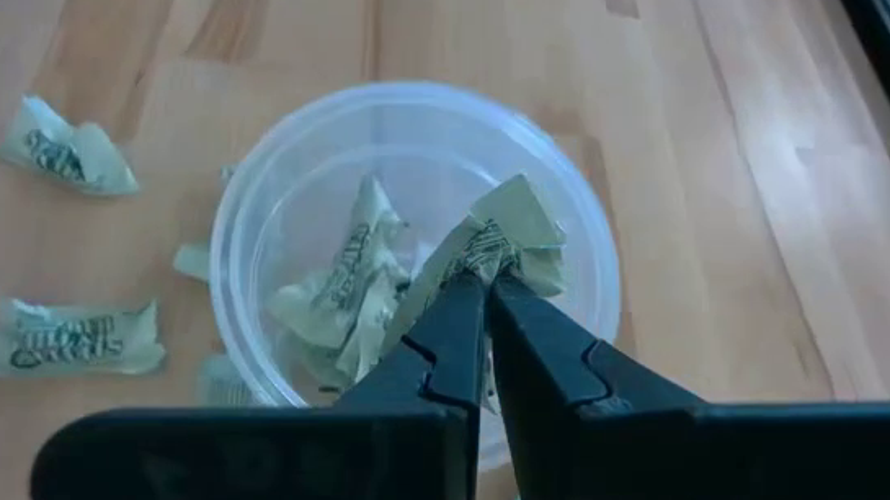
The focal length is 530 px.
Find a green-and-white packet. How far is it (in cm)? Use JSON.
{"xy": [48, 342], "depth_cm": 17.3}
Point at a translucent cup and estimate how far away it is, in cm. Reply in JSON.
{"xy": [443, 142], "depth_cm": 17.4}
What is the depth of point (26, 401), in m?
0.171
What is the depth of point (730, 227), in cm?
27.6
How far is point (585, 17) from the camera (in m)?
0.320
